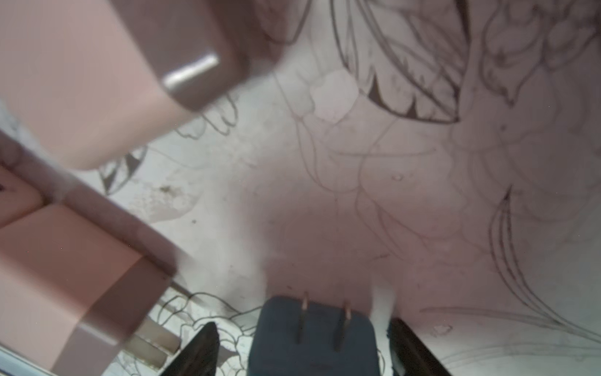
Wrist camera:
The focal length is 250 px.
Euclidean the surface at x=462, y=326–the surface at x=187, y=131 - 11 centimeters
Euclidean the surface at x=476, y=328–the surface at x=276, y=274 - 8 centimeters
Euclidean the surface at x=428, y=181–the surface at x=213, y=309 - 9 centimeters
camera depth of the surface at x=349, y=250 - 8 centimeters
camera-to-surface at x=187, y=131 distance - 7 centimeters
distance camera to the surface at x=276, y=274 - 9 centimeters
